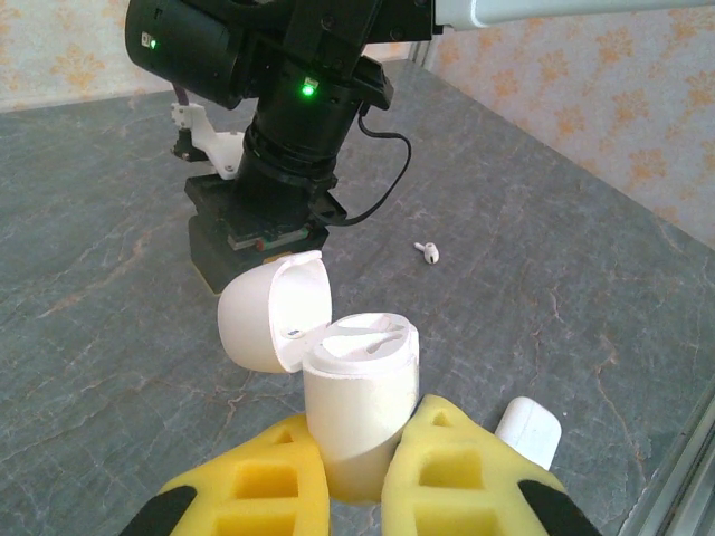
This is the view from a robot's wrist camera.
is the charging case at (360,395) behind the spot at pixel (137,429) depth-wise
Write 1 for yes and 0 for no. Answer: 0
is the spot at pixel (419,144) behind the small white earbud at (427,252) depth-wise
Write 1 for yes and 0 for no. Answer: 1
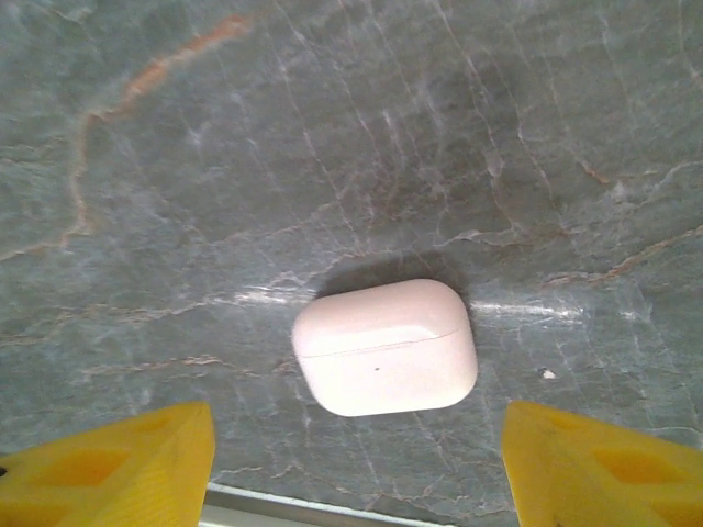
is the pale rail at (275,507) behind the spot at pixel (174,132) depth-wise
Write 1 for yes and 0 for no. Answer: 1
